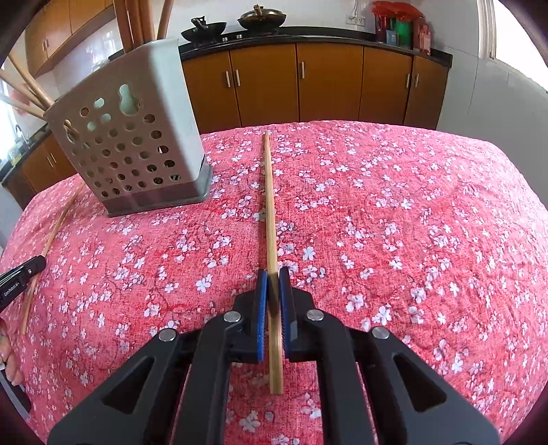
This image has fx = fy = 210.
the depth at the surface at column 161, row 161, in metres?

0.150 metres

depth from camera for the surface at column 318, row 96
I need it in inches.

44.7 inches

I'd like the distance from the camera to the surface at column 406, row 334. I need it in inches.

3.7 inches

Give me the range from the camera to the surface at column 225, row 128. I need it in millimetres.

1284 millimetres

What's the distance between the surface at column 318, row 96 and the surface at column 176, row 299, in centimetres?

136.1 centimetres

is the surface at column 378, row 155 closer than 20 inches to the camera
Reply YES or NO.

YES

